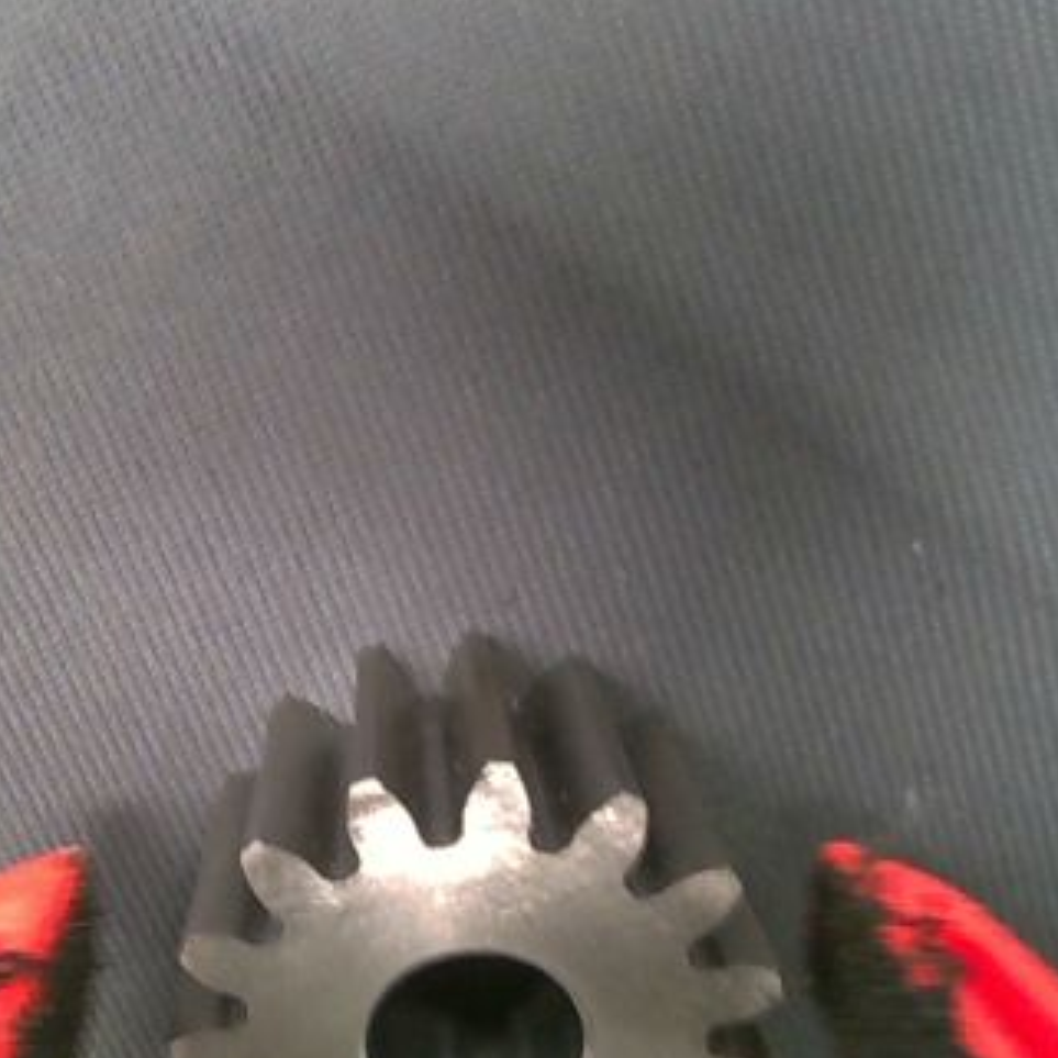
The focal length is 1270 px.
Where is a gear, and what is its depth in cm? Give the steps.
Location: (542, 931)
Edge pixels: (185, 935), (779, 984)
Span in the image = √((779 - 185)² + (984 - 935)²) = 596 px
Physical span ≈ 3.9 cm
Depth = focal length × physical span / span in the image = 1270 × 3.9 / 596 = 8.3 cm
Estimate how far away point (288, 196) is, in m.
0.091
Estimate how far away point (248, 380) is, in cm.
9.5
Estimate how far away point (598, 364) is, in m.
0.093
